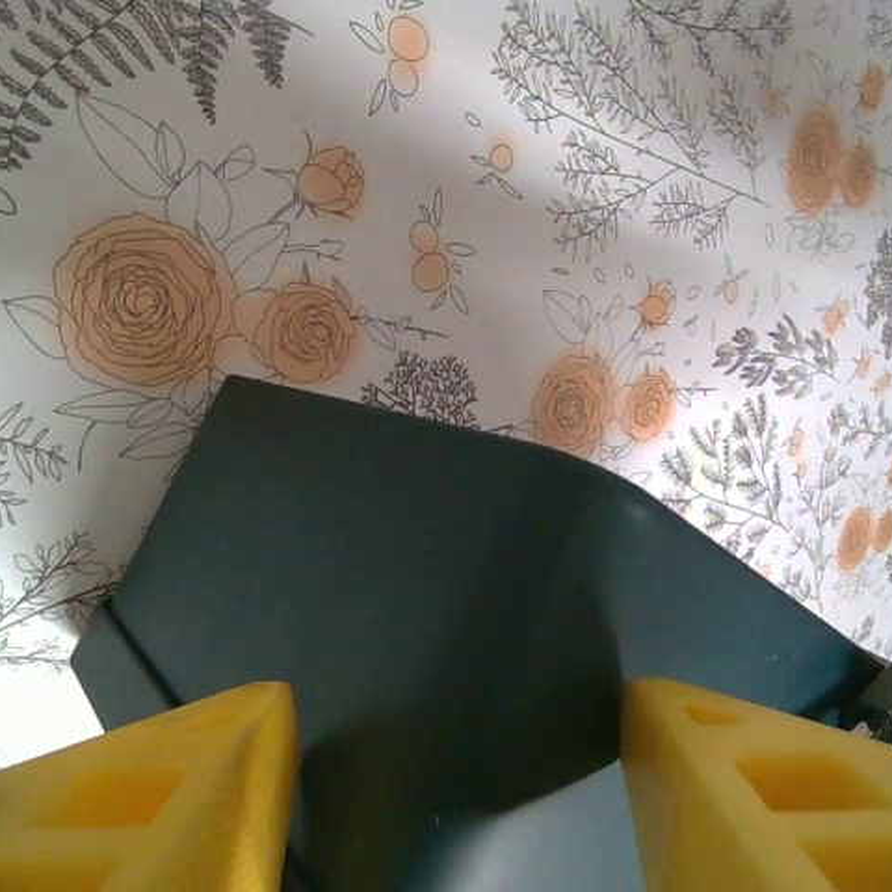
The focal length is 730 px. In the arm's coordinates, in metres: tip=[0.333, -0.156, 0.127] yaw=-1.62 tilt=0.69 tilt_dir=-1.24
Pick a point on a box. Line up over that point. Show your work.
Box: pixel (458, 577)
Where the gripper would land: (458, 712)
Gap right in the picture ≈ 0.004 m
Gap up in the picture ≈ 0.016 m
Picture right, in the arm's axes = (cos(yaw), sin(yaw)) = (cos(-1.62), sin(-1.62)) = (-0.049, -0.999)
Picture up, in the arm's axes = (-sin(yaw), cos(yaw)) = (0.999, -0.049)
Move = gap right × picture right + gap up × picture up = 0.004 × (-0.049, -0.999) + 0.016 × (0.999, -0.049) = (0.016, -0.005) m
Goal = tip + move = (0.333, -0.156) + (0.016, -0.005) = (0.349, -0.161) m
Length of the move = √(0.016² + (-0.005)²) = 0.017 m
Lined up already (within 0.02 m)? 0.017 < 0.02, so yes
